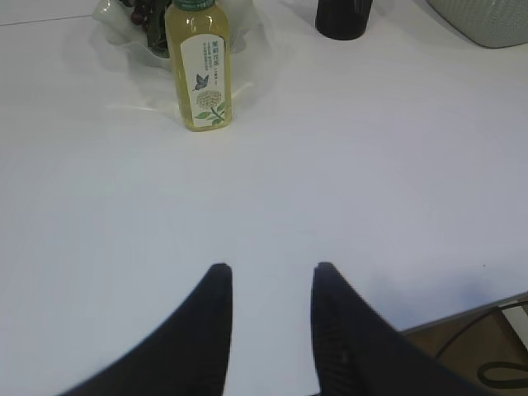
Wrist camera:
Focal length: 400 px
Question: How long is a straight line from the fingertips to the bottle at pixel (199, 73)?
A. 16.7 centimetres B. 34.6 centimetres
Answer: B. 34.6 centimetres

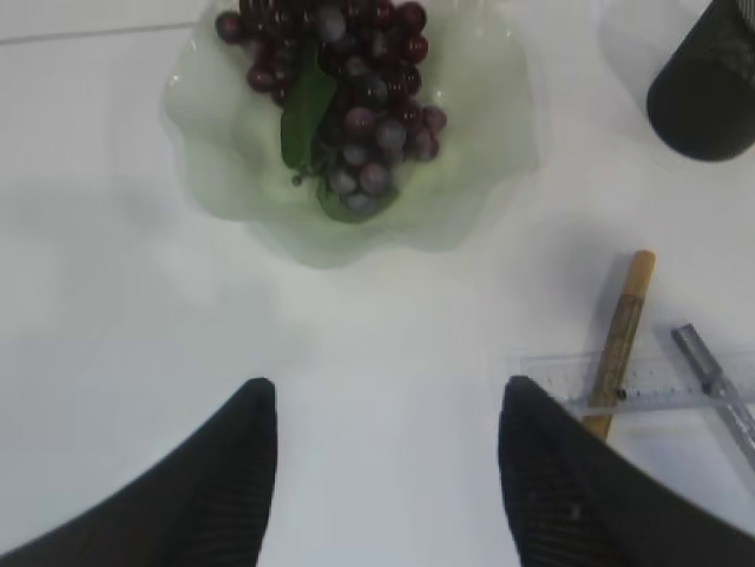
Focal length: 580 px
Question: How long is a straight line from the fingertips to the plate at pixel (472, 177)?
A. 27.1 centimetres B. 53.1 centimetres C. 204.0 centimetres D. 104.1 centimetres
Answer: A. 27.1 centimetres

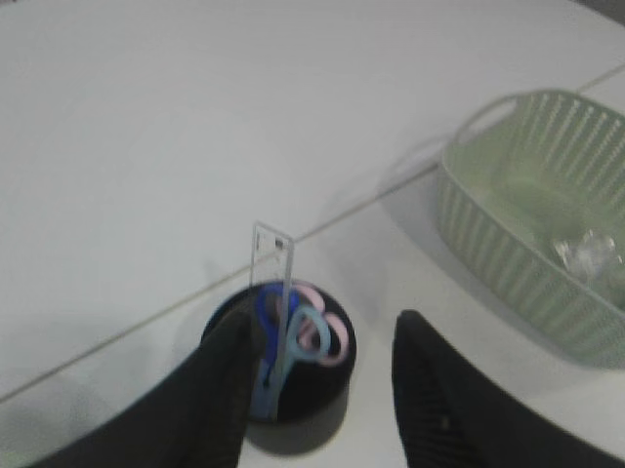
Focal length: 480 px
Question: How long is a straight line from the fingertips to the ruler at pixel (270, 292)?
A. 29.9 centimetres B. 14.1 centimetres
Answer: B. 14.1 centimetres

